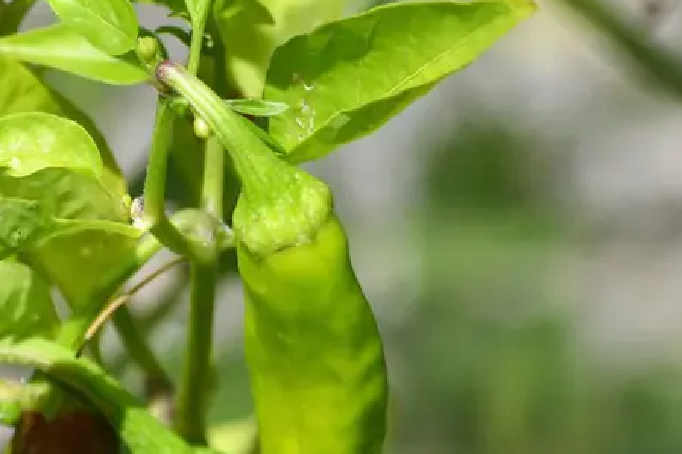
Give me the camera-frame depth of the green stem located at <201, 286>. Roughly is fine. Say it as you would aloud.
Twenty-nine centimetres.

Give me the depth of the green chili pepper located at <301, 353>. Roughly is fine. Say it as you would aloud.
Twenty-six centimetres.

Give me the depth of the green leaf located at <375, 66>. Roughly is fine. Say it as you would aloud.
Twenty-six centimetres.

